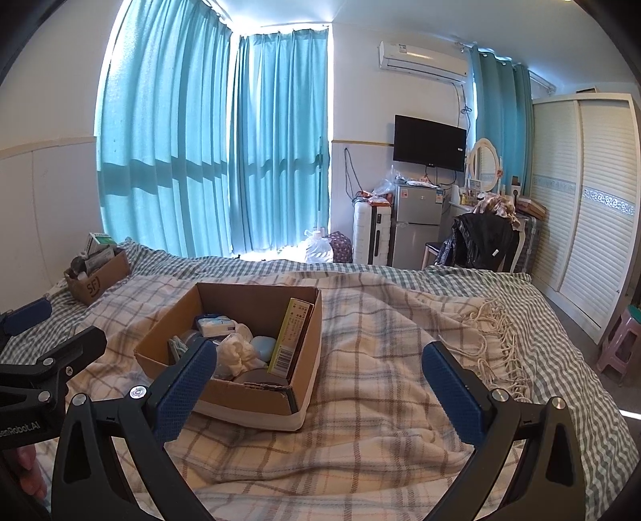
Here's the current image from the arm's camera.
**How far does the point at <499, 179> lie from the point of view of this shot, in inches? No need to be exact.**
74

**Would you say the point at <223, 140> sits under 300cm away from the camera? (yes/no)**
yes

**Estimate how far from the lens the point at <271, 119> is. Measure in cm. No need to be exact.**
199

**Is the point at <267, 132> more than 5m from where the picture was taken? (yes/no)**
no

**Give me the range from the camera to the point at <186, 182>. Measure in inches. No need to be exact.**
55

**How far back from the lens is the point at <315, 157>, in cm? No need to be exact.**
216

